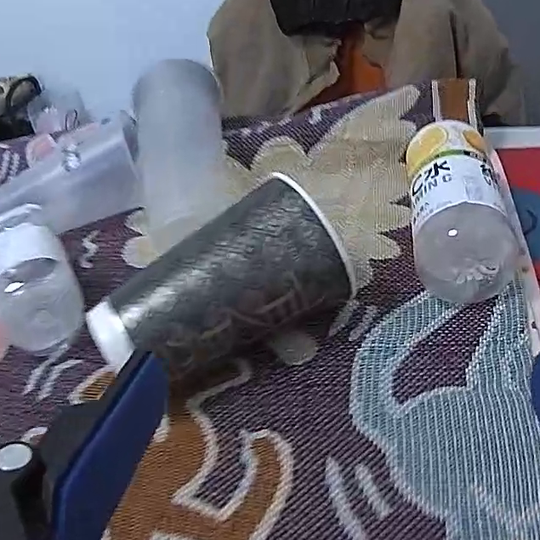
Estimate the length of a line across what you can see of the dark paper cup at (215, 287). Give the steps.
Real size ≈ 7.0 cm
Endpoints: (181, 240), (254, 342)
Size in the image = √((254 - 181)² + (342 - 240)²) = 125 px
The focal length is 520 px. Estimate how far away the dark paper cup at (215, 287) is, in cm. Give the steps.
Distance = focal length × real size / size in the image = 520 × 7.0 / 125 = 29.1 cm
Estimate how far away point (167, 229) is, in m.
0.350
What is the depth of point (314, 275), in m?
0.277
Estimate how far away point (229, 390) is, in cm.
28.4
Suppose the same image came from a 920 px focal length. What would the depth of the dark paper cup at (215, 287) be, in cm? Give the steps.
Distance = focal length × real size / size in the image = 920 × 7.0 / 125 = 51.5 cm
